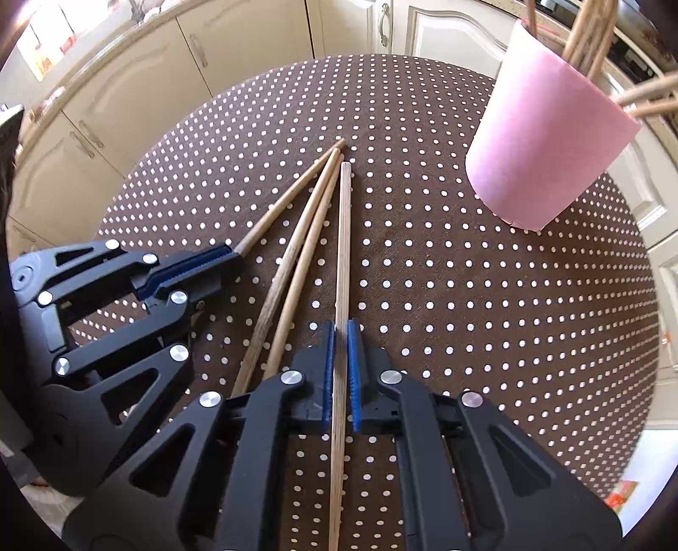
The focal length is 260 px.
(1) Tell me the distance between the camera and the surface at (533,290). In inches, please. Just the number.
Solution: 4.5
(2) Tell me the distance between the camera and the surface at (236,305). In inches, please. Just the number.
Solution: 4.8
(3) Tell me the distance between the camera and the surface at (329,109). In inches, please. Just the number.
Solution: 6.5
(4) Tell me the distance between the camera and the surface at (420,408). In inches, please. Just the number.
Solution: 2.2
